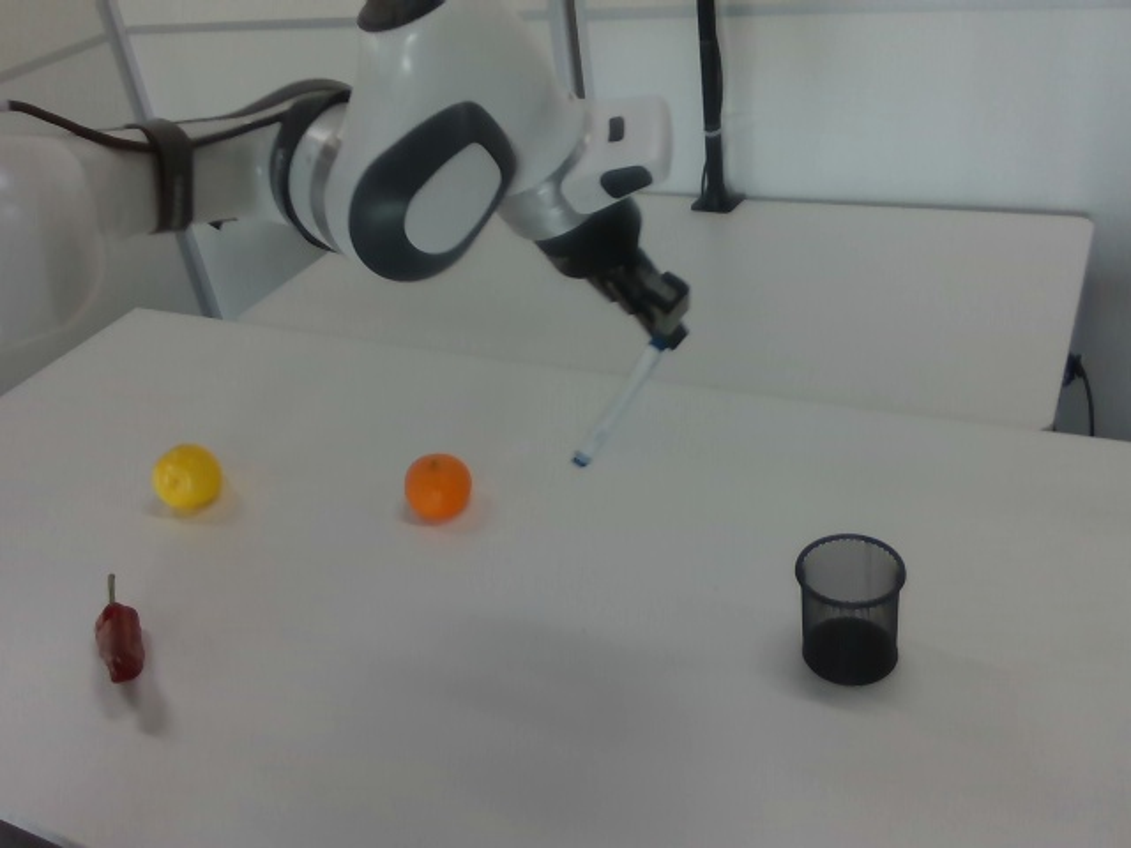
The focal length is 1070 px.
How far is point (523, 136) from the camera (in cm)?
65.5
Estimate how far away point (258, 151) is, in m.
0.672
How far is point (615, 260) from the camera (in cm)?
75.2
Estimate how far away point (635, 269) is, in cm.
76.8
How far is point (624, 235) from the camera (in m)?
0.747
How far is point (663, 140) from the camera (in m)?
0.685
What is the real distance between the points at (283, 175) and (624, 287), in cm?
26.0
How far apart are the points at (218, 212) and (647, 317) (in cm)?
32.2
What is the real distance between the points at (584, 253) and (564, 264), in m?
0.020
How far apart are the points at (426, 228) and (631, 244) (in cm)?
18.4
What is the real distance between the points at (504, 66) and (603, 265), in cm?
17.3
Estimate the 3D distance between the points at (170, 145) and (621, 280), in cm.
31.8
